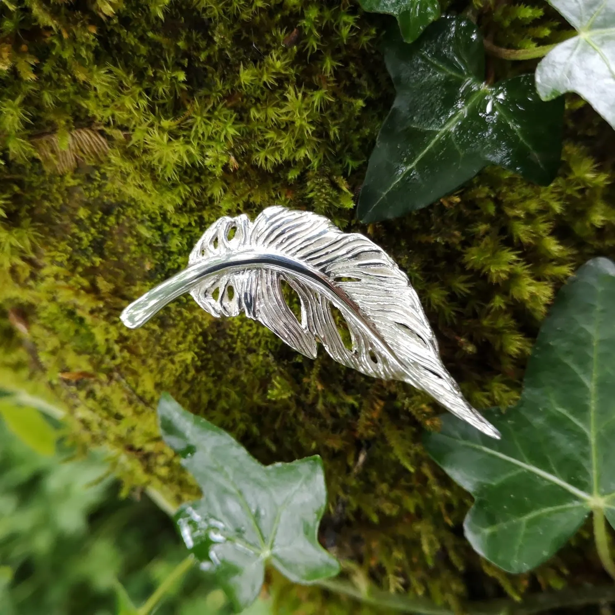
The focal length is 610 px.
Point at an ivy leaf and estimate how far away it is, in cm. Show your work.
Position in the image: (246, 508)
Edges: (160, 401), (306, 582)
Apparent size = sqrt((306 - 160)**2 + (582 - 401)**2) = 233 px
Actual size ~ 3.7 cm
Depth = focal length * actual size / apparent size = 610 * 3.7 / 233 = 9.7 cm
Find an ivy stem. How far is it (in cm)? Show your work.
Position in the image: (523, 52)
Edges: (489, 53), (576, 34)
Apparent size = sqrt((576 - 489)**2 + (53 - 34)**2) = 89 px
Actual size ~ 1.3 cm
Depth = focal length * actual size / apparent size = 610 * 1.3 / 89 = 8.9 cm
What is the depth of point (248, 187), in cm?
9.8
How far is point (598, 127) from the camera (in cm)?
10.0
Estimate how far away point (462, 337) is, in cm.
10.2
